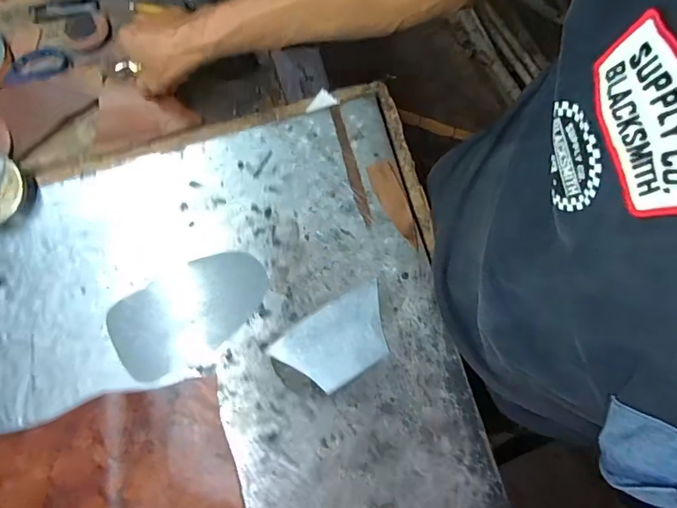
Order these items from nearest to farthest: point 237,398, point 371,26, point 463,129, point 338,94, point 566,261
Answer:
point 566,261 < point 371,26 < point 237,398 < point 338,94 < point 463,129

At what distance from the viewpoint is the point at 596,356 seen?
28.5 cm

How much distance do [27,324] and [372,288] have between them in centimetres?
35.7

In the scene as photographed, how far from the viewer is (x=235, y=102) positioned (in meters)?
0.552

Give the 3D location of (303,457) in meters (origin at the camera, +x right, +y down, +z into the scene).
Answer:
(-0.034, 0.195, 0.439)

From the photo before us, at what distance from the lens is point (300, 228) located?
486 millimetres

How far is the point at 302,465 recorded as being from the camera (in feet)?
1.434

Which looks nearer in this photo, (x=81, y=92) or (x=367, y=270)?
(x=367, y=270)

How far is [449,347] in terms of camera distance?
46.0 centimetres

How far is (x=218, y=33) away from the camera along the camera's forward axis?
0.412 metres

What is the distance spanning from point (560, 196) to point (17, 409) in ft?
1.661

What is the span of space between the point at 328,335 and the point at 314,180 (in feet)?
0.541

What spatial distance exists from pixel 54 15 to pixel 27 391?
17.81 inches

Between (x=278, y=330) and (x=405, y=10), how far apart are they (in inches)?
12.24

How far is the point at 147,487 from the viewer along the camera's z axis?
0.422 meters

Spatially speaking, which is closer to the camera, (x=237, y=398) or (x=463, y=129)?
(x=237, y=398)

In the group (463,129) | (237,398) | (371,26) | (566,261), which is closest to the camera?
(566,261)

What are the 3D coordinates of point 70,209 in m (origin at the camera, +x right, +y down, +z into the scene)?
(-0.288, -0.048, 0.483)

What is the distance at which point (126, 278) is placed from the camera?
0.474 meters

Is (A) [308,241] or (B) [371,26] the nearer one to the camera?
(B) [371,26]

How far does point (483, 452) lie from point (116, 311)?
39.0 centimetres

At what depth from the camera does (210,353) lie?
0.457 metres

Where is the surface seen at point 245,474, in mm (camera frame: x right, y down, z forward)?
(-88, 210, 434)
